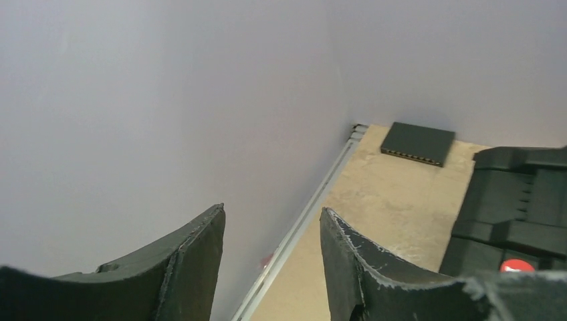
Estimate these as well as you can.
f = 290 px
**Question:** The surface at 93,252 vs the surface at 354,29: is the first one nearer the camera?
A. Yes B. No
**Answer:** A

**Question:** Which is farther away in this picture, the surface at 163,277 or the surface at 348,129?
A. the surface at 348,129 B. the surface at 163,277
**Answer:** A

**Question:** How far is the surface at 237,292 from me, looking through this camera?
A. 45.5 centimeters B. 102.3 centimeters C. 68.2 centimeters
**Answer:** C

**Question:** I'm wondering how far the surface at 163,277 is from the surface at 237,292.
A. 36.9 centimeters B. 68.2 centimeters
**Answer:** B

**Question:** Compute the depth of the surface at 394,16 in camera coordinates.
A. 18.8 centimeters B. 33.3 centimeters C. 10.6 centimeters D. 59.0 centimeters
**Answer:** D

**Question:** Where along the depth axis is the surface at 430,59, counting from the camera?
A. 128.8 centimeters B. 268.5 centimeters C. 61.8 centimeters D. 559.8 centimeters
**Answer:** C

